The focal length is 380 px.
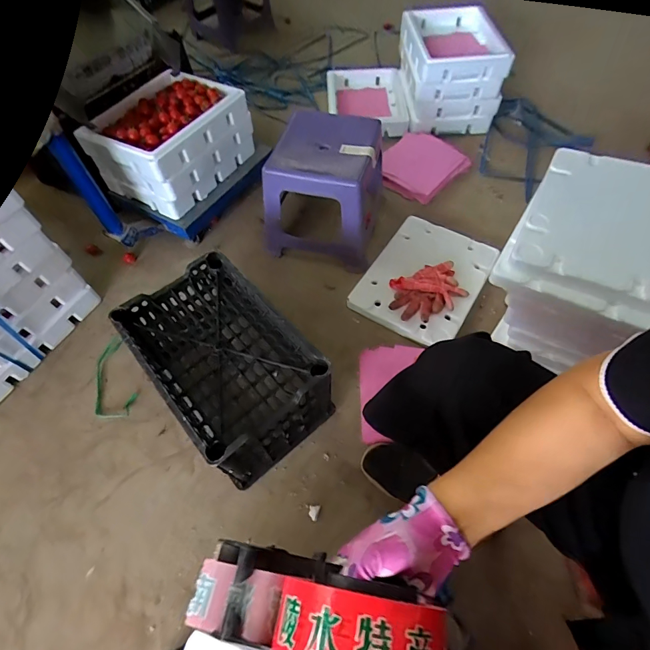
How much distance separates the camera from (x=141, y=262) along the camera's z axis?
3.526 ft

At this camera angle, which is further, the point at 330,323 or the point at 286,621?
the point at 330,323

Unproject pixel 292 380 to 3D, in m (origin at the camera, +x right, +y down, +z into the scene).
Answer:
(-0.055, 0.095, 0.652)

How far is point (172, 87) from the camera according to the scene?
106.7 centimetres

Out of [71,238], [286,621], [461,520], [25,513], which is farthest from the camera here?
[71,238]

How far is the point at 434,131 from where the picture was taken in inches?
52.35

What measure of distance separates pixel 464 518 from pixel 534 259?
0.500m

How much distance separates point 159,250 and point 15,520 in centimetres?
70.1

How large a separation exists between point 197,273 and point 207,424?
1.076 feet

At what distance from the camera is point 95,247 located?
3.659 ft

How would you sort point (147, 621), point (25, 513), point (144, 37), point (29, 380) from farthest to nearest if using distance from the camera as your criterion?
point (144, 37)
point (29, 380)
point (25, 513)
point (147, 621)

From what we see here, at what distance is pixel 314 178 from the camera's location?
836 mm

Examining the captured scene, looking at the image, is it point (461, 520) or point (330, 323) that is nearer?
point (461, 520)

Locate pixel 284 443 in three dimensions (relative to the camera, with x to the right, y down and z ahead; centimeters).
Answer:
(-7.8, 22.9, 73.7)

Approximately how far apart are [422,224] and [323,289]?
1.171ft

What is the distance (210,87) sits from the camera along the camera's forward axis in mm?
1050

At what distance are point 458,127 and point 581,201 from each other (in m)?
0.725

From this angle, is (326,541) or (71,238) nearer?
(326,541)

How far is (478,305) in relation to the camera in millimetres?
907

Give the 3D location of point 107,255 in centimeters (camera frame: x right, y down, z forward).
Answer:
(-63.4, -20.1, 110.7)

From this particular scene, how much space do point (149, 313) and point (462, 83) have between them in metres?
1.129

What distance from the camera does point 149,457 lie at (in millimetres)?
776

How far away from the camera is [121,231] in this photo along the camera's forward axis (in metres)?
0.976
